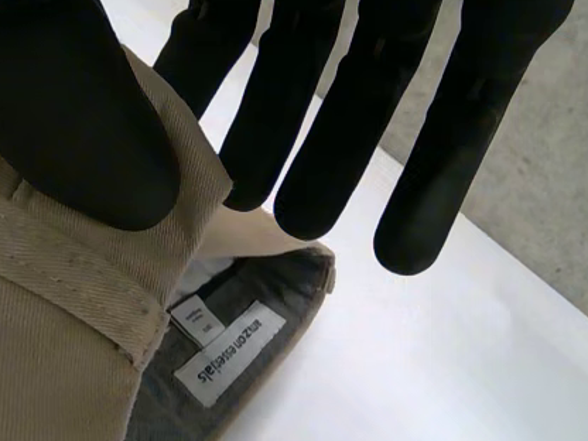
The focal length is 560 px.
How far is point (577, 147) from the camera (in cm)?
55.4
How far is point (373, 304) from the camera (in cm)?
33.4
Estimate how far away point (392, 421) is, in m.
0.255
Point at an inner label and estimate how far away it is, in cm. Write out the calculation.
Pixel: (226, 365)
Edge pixels: (217, 337), (247, 367)
Span in the image = √((247 - 217)² + (367 - 337)²) = 42 px
Real span ≈ 1.7 cm
Depth = focal length · real span / span in the image = 560 · 1.7 / 42 = 22.7 cm
